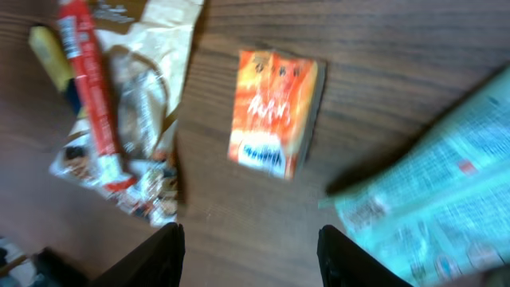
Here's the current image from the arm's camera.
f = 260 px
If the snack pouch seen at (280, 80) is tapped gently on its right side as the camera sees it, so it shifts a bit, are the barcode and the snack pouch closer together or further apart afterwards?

Closer together

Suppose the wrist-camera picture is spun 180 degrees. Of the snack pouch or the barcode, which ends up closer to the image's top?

The snack pouch

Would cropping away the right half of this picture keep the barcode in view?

Yes

